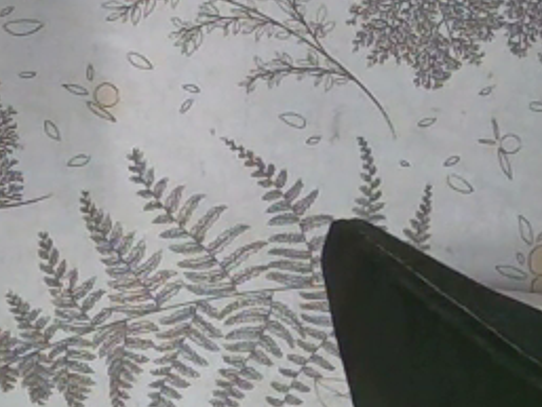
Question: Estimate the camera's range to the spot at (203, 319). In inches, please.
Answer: 11.5

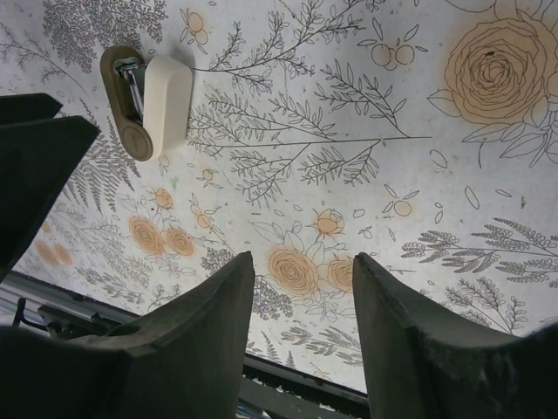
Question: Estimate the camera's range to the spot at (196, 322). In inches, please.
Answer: 3.2

